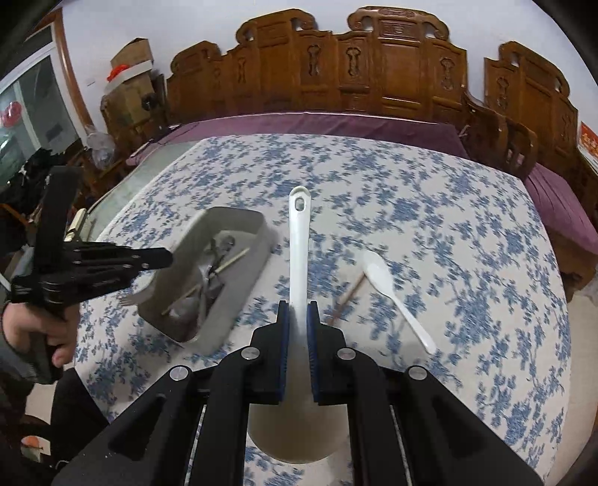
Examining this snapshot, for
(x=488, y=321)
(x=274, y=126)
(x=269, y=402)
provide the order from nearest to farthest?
(x=269, y=402) < (x=488, y=321) < (x=274, y=126)

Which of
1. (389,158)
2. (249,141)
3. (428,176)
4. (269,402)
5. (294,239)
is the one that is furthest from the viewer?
(249,141)

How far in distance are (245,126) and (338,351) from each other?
1269 millimetres

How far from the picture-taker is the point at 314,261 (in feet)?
1.065

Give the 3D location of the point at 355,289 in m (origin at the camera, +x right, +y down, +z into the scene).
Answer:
(0.075, 0.048, 0.287)

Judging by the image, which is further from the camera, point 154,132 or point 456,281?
point 154,132

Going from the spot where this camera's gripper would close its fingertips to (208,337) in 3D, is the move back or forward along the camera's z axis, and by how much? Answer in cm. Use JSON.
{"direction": "forward", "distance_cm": 10.5}

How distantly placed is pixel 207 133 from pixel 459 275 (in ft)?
4.505

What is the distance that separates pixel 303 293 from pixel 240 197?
365 mm

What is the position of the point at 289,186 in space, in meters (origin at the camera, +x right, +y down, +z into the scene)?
(-0.016, -0.131, 0.449)

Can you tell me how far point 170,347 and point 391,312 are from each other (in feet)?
0.977

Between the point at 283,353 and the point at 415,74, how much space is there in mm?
1284

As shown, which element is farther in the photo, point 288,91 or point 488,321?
point 288,91

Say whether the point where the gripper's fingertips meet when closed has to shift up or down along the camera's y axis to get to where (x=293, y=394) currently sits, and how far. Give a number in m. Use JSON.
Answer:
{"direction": "down", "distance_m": 0.042}

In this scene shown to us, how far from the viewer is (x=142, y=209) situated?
50.4 centimetres

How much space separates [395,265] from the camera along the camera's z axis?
0.985 feet

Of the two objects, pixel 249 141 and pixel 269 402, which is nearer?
pixel 269 402

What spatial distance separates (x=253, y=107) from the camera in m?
1.230

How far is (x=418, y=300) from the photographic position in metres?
0.262

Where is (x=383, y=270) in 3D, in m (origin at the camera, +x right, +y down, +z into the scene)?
(0.112, 0.023, 0.285)

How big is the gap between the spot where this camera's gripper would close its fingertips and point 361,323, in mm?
156

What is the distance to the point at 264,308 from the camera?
289 millimetres

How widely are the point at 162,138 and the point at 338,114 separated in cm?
128.8

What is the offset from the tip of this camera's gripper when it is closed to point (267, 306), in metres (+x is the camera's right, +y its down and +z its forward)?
(-0.040, 0.034, 0.161)

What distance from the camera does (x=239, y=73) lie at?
111.6 cm

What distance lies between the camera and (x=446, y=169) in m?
0.432

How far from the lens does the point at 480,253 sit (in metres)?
0.284
